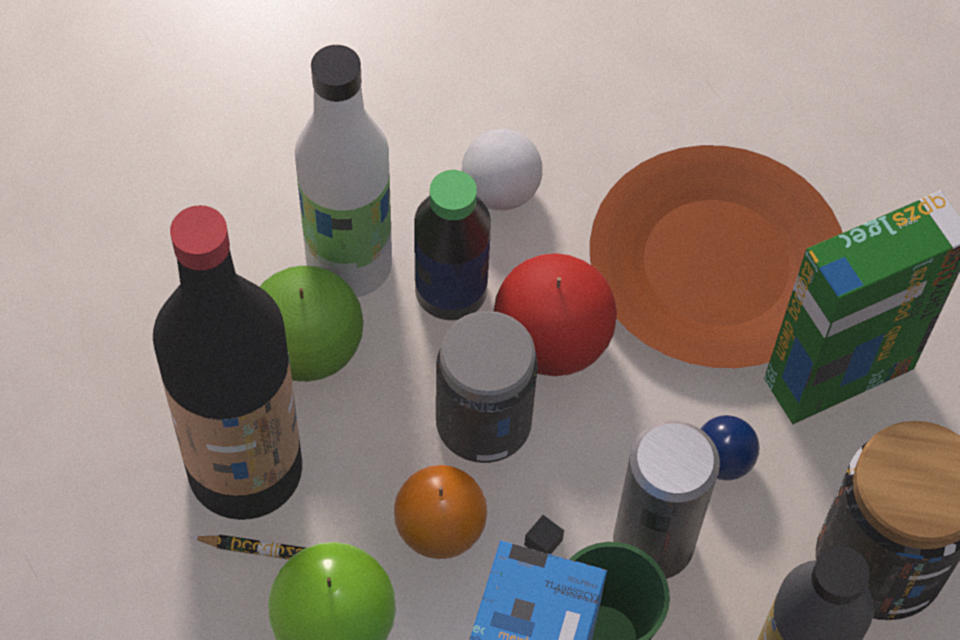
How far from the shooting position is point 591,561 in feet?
3.982

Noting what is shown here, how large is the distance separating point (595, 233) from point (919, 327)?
234 mm

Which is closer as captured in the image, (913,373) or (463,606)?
(463,606)

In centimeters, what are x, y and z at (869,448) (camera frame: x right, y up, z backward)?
(23.1, -7.6, -118.3)

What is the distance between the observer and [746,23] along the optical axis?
149.4 centimetres

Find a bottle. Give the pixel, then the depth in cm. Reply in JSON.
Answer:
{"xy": [451, 247], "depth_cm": 128.5}

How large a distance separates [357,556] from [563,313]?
210 millimetres

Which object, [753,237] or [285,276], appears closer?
[285,276]

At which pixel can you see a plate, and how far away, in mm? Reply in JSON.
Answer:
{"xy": [707, 251], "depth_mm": 1393}

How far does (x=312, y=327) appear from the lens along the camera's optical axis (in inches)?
50.61

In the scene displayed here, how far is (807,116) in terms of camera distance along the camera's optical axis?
4.772 ft

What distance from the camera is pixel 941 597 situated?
127.7 cm

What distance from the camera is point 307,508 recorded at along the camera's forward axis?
4.255 feet

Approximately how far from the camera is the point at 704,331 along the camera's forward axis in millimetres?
1358

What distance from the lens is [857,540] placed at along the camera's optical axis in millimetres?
1193

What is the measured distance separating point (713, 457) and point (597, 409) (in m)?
0.174

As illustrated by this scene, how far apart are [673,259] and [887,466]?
0.270 meters

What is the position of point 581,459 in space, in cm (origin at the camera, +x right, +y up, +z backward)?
(6.7, -9.2, -131.8)

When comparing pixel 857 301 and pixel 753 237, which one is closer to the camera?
pixel 857 301
